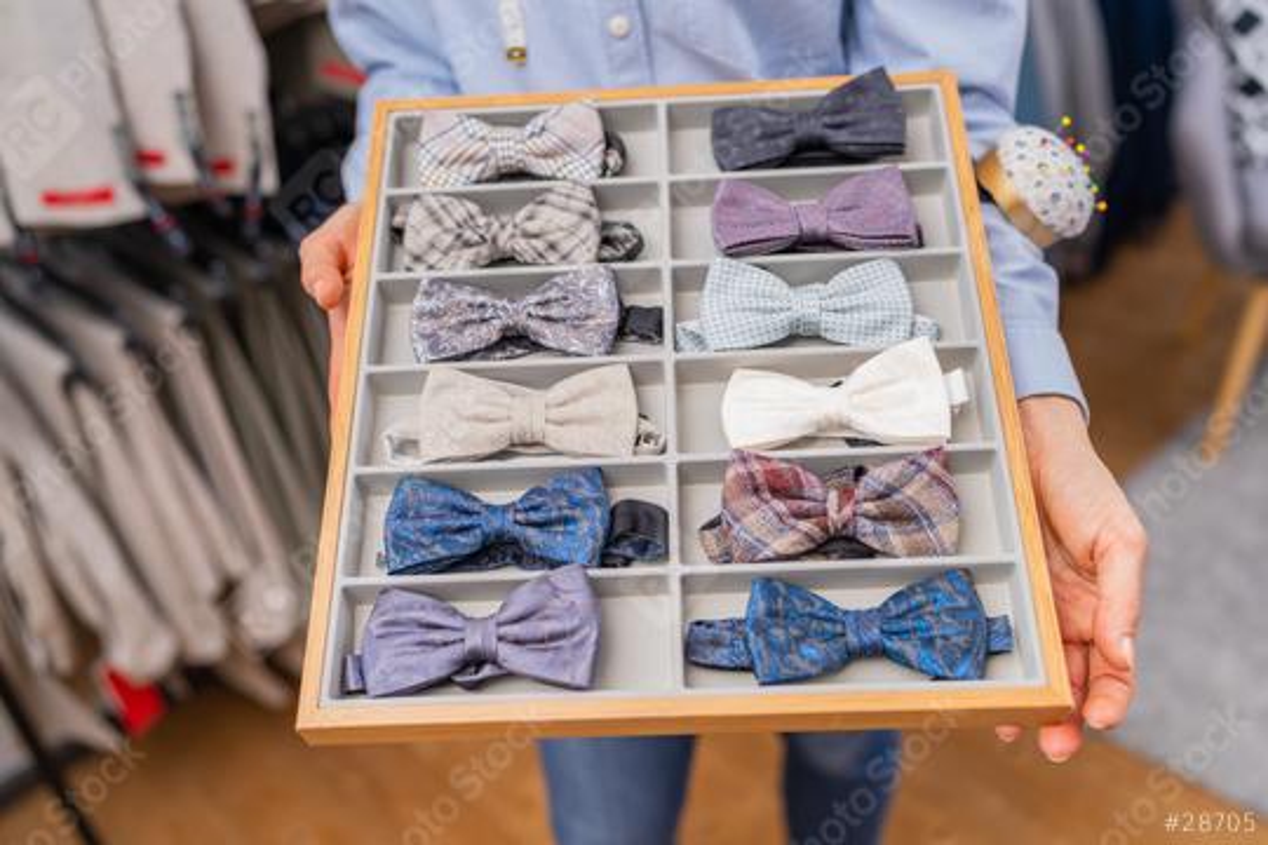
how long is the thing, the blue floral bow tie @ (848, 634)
0.166 metres
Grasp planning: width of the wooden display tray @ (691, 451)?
0.371 metres
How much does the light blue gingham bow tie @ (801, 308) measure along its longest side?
0.140 metres
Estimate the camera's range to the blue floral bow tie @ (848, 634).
0.991 metres
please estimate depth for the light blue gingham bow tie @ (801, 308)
1.073 metres
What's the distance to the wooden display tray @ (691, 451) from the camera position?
1.063 metres
